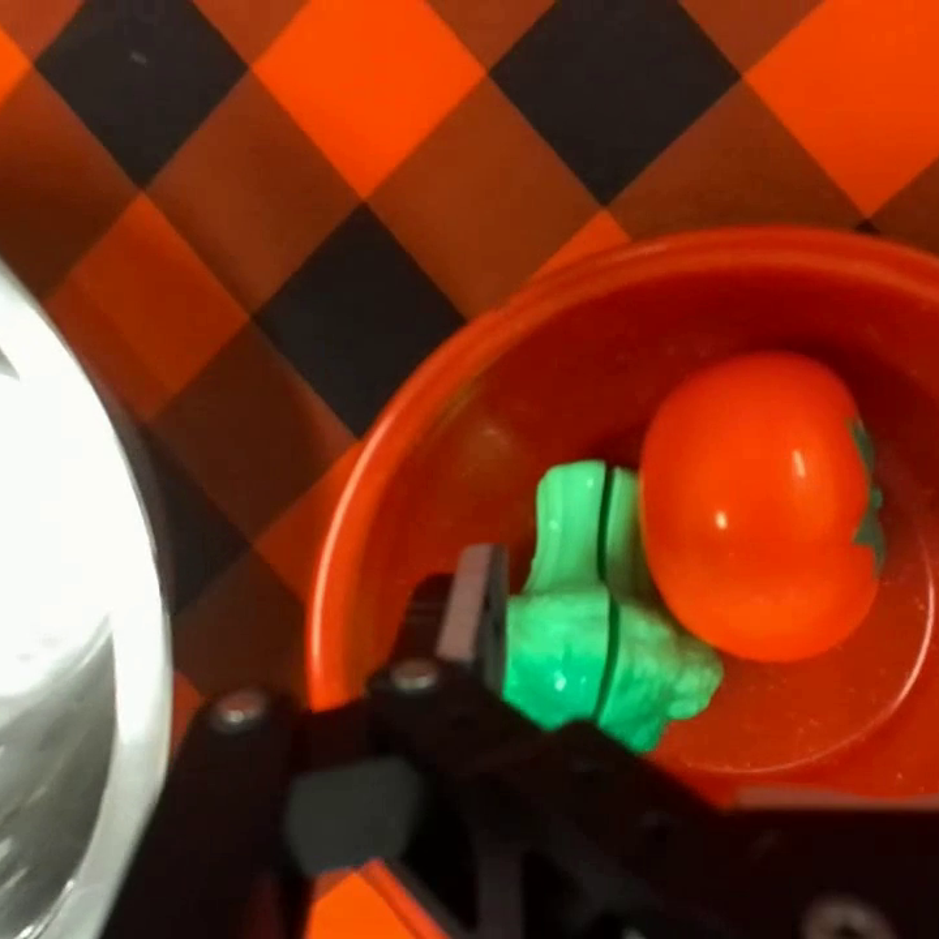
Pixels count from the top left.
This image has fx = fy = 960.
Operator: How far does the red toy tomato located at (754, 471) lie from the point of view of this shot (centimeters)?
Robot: 17.2 centimeters
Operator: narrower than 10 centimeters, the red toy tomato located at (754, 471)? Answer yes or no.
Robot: yes
